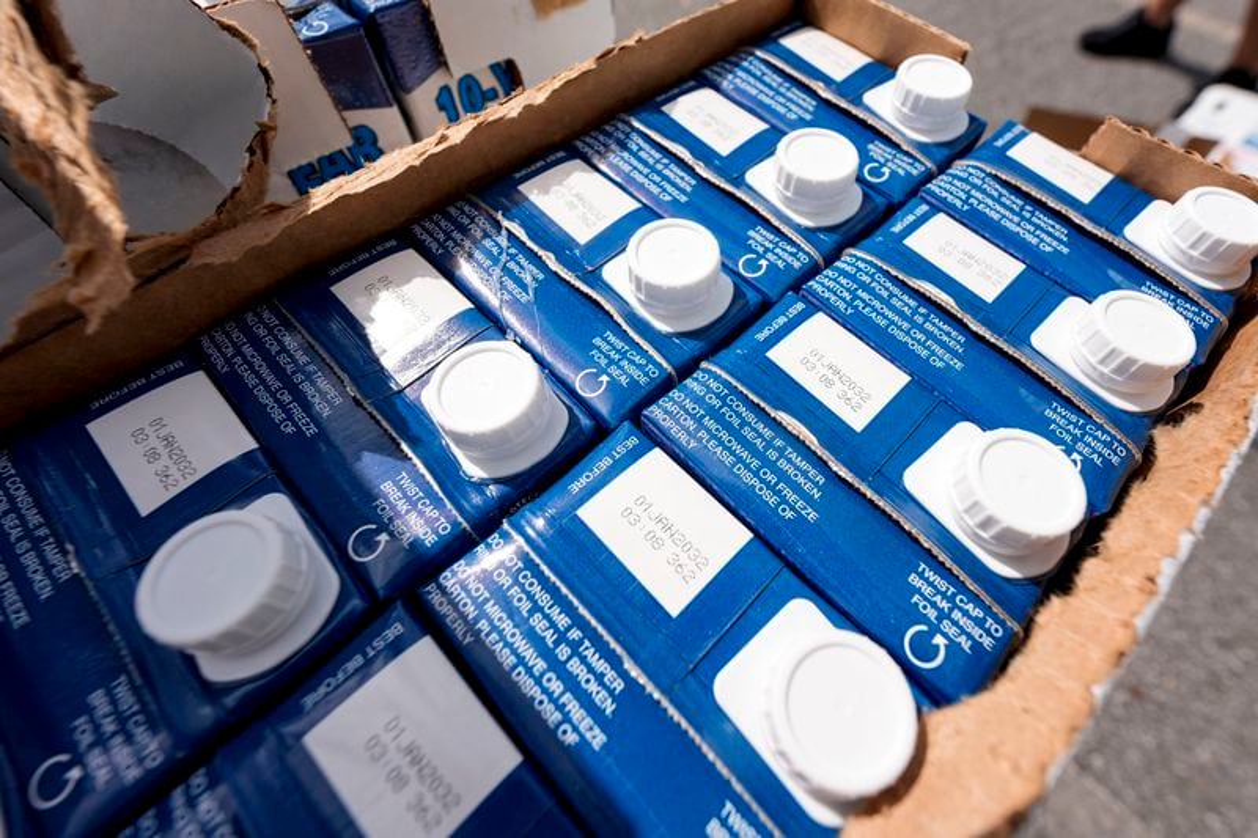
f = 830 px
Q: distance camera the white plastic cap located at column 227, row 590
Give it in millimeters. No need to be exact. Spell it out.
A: One hundred thirty-eight millimetres.
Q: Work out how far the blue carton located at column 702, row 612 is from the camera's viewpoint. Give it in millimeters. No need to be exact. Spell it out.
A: One hundred forty-nine millimetres.
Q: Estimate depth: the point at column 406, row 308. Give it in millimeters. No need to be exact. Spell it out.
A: One hundred eighty-six millimetres.
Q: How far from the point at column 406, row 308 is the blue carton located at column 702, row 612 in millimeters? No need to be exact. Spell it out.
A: Ninety-four millimetres.
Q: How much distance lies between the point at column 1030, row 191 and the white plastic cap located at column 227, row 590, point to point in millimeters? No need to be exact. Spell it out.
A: Two hundred one millimetres.
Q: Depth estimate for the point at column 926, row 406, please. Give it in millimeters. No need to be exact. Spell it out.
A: One hundred seventy-three millimetres.
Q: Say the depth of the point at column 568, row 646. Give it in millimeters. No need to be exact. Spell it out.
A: One hundred forty-six millimetres.
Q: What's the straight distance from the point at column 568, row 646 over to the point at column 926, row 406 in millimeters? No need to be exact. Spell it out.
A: Eighty-nine millimetres.
